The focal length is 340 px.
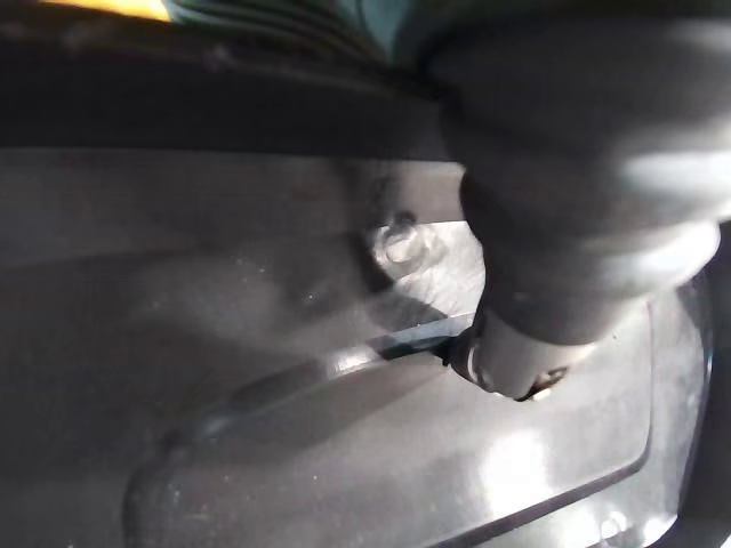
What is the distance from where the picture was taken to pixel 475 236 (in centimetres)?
6.5

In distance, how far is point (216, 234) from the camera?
2.75 inches

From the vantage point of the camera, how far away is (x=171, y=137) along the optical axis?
0.061 meters

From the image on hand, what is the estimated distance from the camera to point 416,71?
0.059m

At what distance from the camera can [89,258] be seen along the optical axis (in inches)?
2.58

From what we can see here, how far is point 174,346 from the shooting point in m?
0.075

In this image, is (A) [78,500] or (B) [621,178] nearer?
(B) [621,178]

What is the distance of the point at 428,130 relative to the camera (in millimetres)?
73

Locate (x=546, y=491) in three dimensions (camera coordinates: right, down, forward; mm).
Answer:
(59, 71, 121)

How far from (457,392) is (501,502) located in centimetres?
4.1

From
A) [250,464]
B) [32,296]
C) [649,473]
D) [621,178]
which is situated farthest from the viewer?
[649,473]

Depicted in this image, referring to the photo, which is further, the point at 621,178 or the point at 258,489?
the point at 258,489

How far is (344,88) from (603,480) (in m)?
0.160

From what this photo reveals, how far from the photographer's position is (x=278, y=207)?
0.236ft

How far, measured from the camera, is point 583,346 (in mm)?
68

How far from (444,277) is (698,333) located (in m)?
0.145

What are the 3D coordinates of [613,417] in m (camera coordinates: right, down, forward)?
(0.093, 0.051, 0.135)

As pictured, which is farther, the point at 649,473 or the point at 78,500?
the point at 649,473

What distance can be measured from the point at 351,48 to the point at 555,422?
129mm

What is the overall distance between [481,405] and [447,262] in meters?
0.048

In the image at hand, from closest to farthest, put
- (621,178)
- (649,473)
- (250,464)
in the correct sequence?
(621,178) < (250,464) < (649,473)

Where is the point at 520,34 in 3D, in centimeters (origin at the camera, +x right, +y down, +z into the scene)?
(1.8, -3.0, 4.2)
